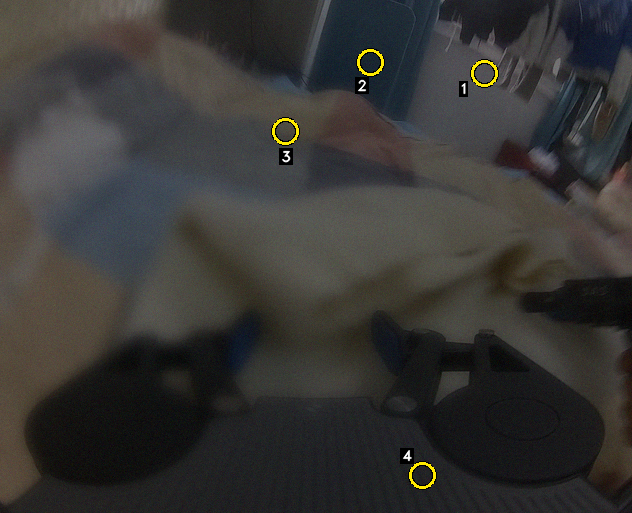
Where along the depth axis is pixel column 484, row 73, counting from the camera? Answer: Approximately 1.527m.
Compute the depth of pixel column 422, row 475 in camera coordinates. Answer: Approximately 0.038m.
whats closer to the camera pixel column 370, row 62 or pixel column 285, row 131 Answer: Pixel column 285, row 131.
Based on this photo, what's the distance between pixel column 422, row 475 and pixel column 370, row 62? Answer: Approximately 1.270m.
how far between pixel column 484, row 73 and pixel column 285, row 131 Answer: Approximately 1.930m.
